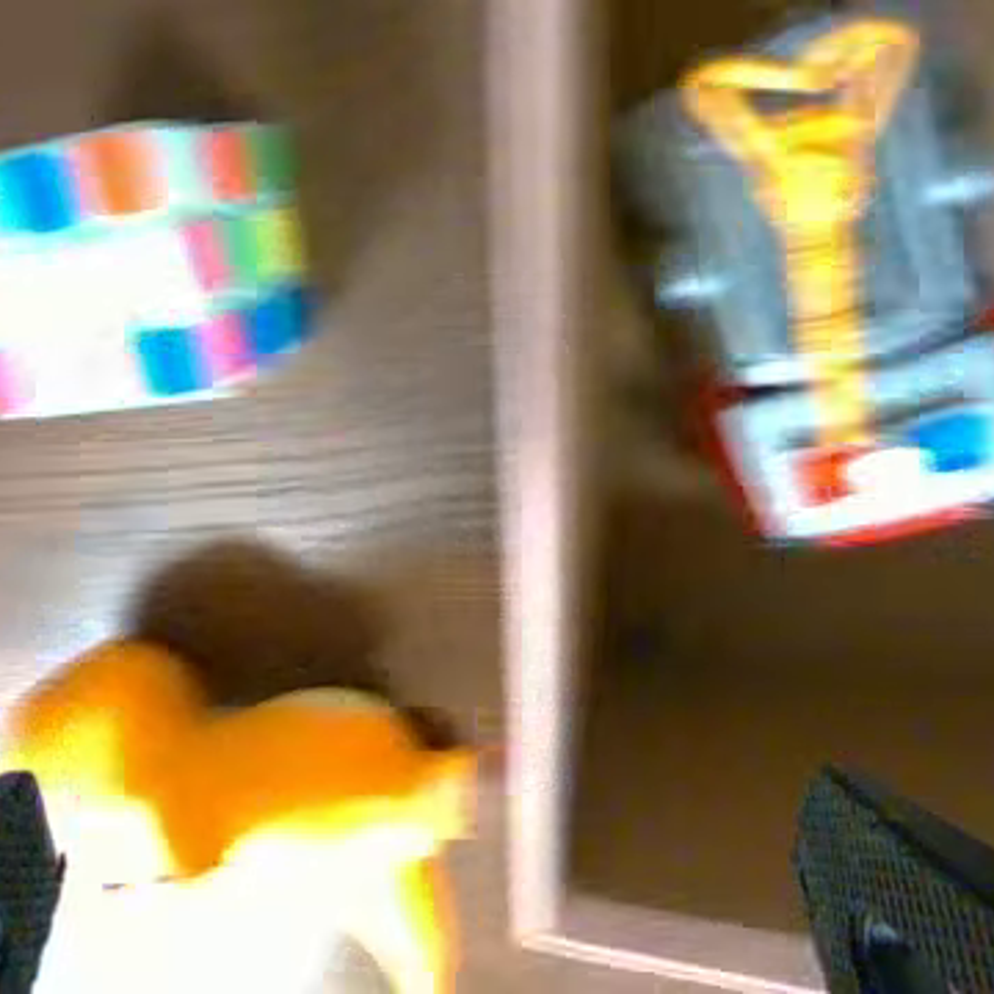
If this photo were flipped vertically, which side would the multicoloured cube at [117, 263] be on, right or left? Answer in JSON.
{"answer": "left"}
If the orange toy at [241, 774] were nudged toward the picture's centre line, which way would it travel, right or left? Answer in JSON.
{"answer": "right"}
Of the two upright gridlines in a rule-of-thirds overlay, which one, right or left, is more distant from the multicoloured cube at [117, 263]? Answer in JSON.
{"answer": "right"}
